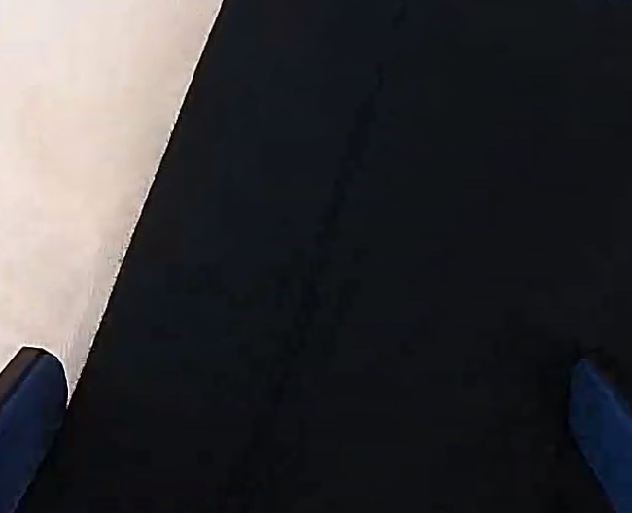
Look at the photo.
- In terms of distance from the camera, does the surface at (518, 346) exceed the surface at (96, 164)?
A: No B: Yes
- A: No
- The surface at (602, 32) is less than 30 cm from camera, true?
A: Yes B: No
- A: Yes
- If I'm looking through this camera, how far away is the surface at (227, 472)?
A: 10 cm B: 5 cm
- A: 10 cm
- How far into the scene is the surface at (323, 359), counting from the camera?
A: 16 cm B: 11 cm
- B: 11 cm
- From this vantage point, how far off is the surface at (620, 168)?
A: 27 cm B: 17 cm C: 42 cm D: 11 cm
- D: 11 cm
